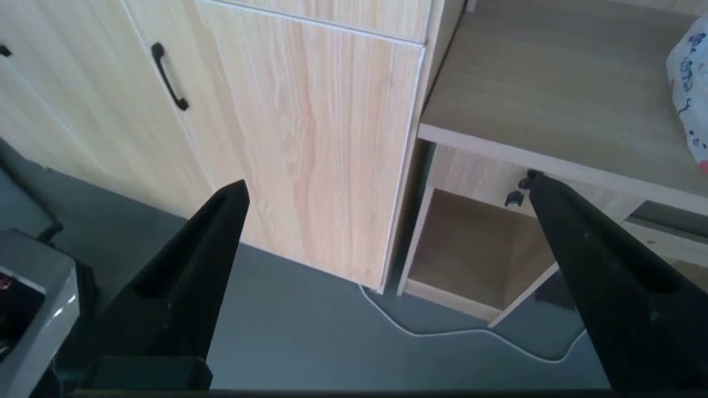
Depth of the spot at pixel (513, 208) from the viewer (centimeters)? 56.4
Depth of the spot at pixel (308, 218) from the viewer (centimeters)? 83.6
Depth of the spot at pixel (616, 69) from the viewer (centimeters)? 58.7
